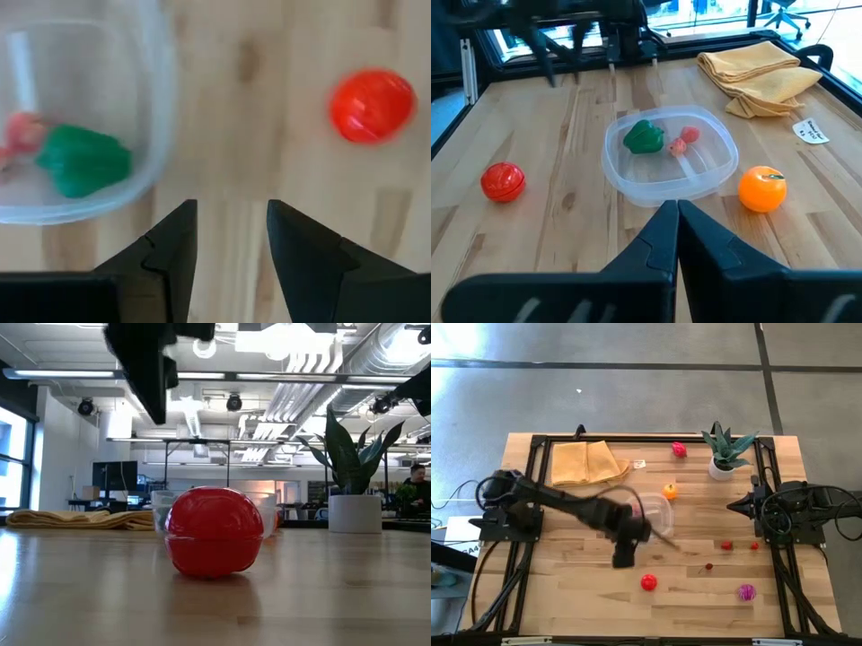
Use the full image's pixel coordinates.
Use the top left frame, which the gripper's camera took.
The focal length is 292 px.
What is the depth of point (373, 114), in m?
0.196
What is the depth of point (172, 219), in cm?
8.6
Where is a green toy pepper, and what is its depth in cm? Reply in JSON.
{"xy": [84, 161], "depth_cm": 19.1}
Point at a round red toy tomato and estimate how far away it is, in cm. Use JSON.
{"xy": [373, 106], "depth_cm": 19.5}
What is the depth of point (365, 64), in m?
0.223
